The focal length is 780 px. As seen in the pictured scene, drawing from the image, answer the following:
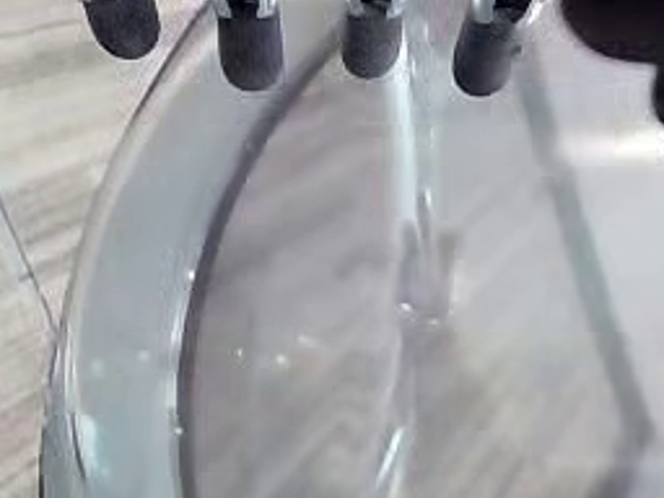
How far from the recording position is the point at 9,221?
65.5 cm

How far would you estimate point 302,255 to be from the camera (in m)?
0.29

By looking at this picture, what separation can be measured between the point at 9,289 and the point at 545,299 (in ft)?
1.68

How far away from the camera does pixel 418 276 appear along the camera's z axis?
276mm

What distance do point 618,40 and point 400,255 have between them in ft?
0.68

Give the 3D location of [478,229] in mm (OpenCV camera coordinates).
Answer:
(50, -7, 266)

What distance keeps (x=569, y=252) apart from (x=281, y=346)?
111 millimetres

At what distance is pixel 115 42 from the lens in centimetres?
16.9

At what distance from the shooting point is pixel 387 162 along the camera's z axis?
274 millimetres

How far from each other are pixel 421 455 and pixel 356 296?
58 millimetres

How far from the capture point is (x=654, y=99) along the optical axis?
0.08 metres

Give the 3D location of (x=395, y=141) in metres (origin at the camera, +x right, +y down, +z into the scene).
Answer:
(0.022, -0.038, 0.273)

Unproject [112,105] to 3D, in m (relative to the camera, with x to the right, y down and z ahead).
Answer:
(-0.202, -0.134, 0.728)

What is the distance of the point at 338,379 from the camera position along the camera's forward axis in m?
0.29

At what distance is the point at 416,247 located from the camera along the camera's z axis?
0.28 meters

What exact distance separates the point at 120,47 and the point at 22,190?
53.3 cm

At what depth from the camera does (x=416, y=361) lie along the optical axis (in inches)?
11.03

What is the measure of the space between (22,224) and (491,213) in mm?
503
